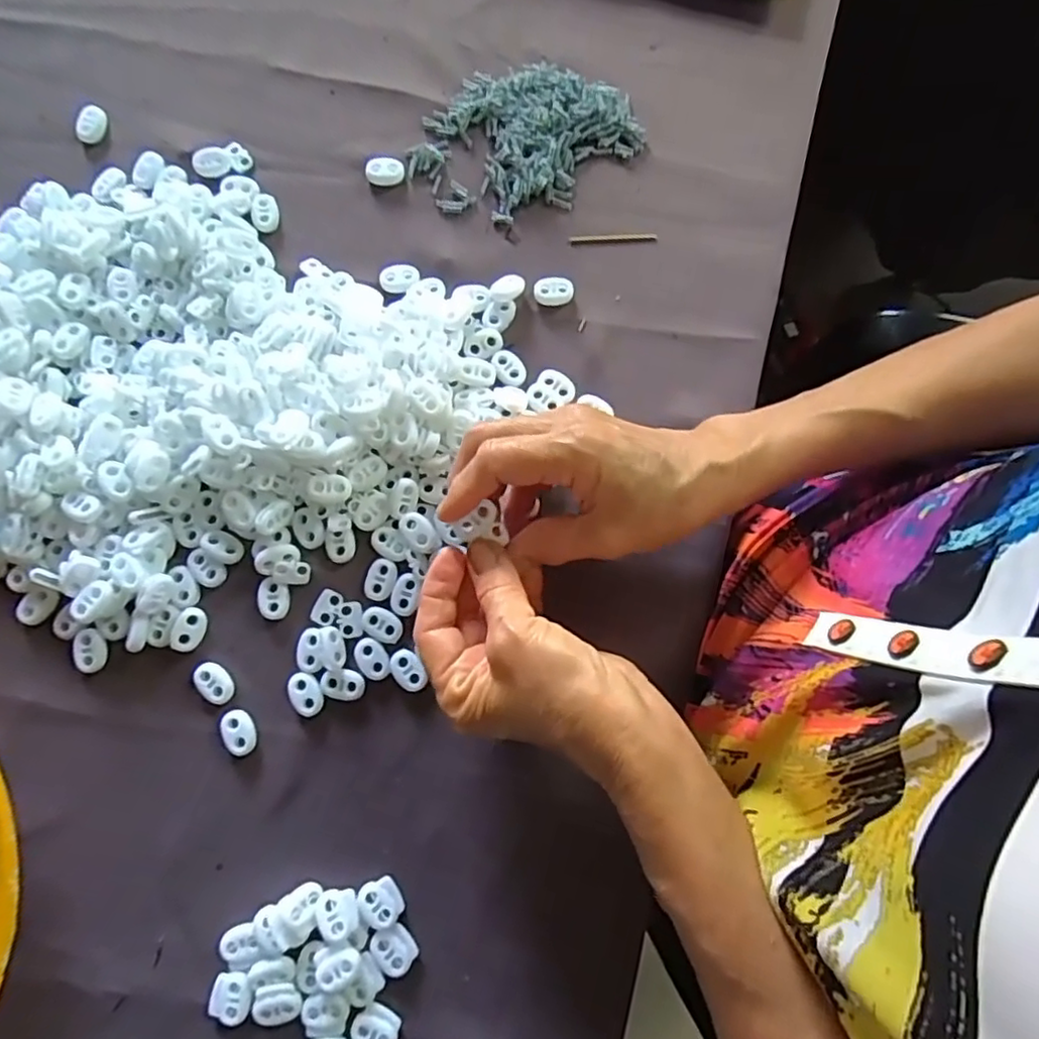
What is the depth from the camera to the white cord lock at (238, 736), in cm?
33.0
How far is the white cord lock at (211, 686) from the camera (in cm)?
33.3
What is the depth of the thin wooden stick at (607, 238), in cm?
37.8
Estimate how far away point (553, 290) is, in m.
0.369
